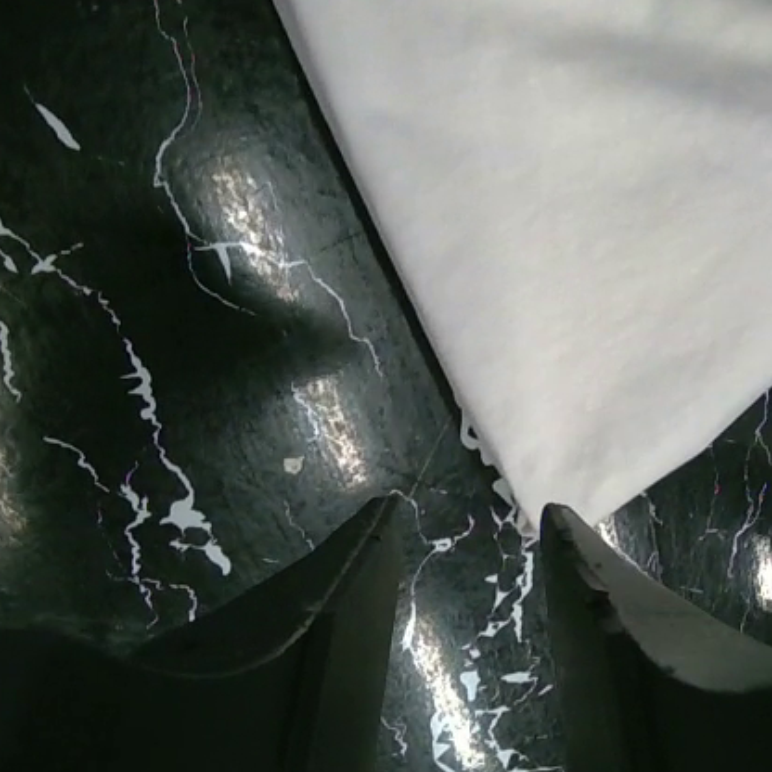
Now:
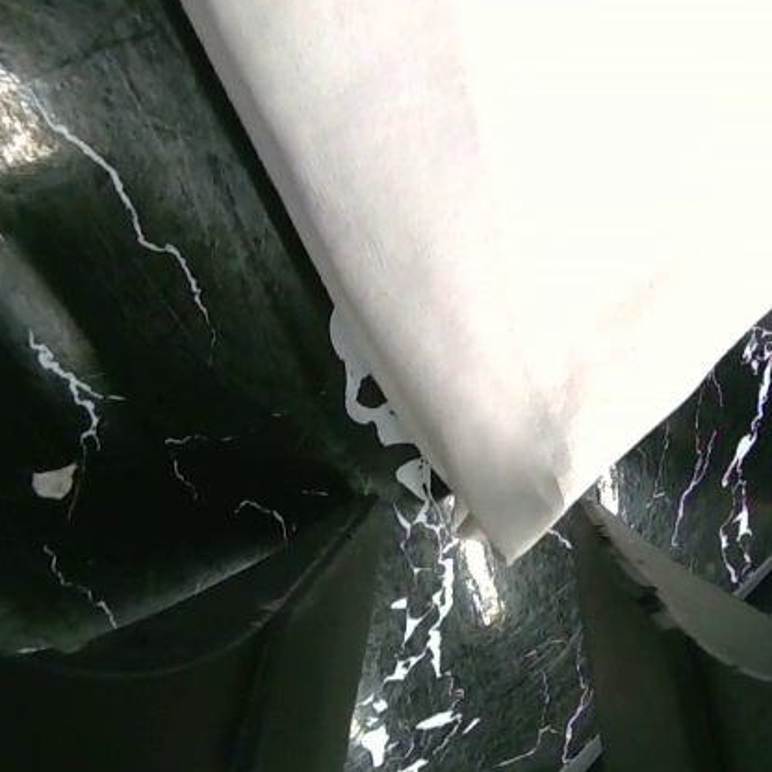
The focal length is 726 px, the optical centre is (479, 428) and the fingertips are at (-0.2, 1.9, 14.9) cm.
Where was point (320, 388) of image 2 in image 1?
[444, 424]
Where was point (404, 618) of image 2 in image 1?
[495, 590]
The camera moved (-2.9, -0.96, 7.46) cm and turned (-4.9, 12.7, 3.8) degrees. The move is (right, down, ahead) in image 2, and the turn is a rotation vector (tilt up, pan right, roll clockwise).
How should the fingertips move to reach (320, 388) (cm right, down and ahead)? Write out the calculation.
In image 1: (444, 424)
Lens distortion: small
With the camera's turn undone = (444, 424) rotated by (4.9, -12.7, -3.8) degrees = (275, 368)
Parallax in x = 275 - 320 = -45 px
Pixels from centre = 275 - 479 = -204 px
Depth = (focal length * move right - pixels from centre * move ahead) / parallax = (726 * (-2.9) - (-204) * 7.46) / (-45) = (-2105.4 - (-1521.84)) / (-45) = -583.56 / (-45) = 13.0 cm
Right of the camera = (x - centre x) * depth / focal length = (320 - 479) * 13.0 / 726 = -2.8 cm
Down from the camera = (y - centre y) * depth / focal length = (388 - 428) * 13.0 / 726 = -0.7 cm
From the fingertips = (right, down, depth) - fingertips = (-2.8, -0.7, 13.0) - (-0.2, 1.9, 14.9) = (-2.6, -2.6, -1.9) cm
Would closing now pinch that exact spot? no
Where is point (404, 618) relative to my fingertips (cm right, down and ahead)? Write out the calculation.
In image 1: (495, 590)
Lens distortion: small
With the camera's turn undone = (495, 590) rotated by (4.9, -12.7, -3.8) degrees = (342, 532)
Parallax in y = 532 - 618 = -86 px
Pixels from centre = 532 - 428 = 104 px
Depth = (focal length * move down - pixels from centre * move ahead) / parallax = (726 * (-0.96) - 104 * 7.46) / (-86) = (-696.96 - 775.84) / (-86) = -1472.8 / (-86) = 17.1 cm
Right of the camera = (x - centre x) * depth / focal length = (404 - 479) * 17.1 / 726 = -1.8 cm
Down from the camera = (y - centre y) * depth / focal length = (618 - 428) * 17.1 / 726 = 4.5 cm
From the fingertips = (right, down, depth) - fingertips = (-1.8, 4.5, 17.1) - (-0.2, 1.9, 14.9) = (-1.6, 2.6, 2.2) cm
Would closing now pinch that exact spot? no
